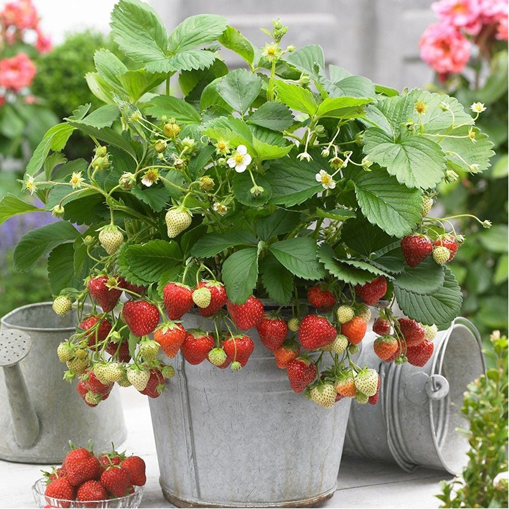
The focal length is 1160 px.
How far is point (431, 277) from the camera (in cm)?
119.1
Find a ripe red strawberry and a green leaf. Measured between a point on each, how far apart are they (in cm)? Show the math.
Ripe red strawberry: pixel (140, 317), depth: about 115.9 cm
Green leaf: pixel (406, 158), depth: about 117.0 cm
Gap in the image plane: about 31.1 cm
Depth gap = 117.0 - 115.9 = 1.1 cm
Distance = sqrt(gap in the image plane^2 + depth gap^2) = sqrt(31.1^2 + 1.1^2) = 31.1 cm
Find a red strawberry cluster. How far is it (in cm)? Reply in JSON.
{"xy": [94, 477], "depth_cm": 125.1}
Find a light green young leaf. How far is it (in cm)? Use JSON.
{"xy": [388, 202], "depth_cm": 117.4}
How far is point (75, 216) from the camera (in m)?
1.25
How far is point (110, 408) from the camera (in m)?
1.47
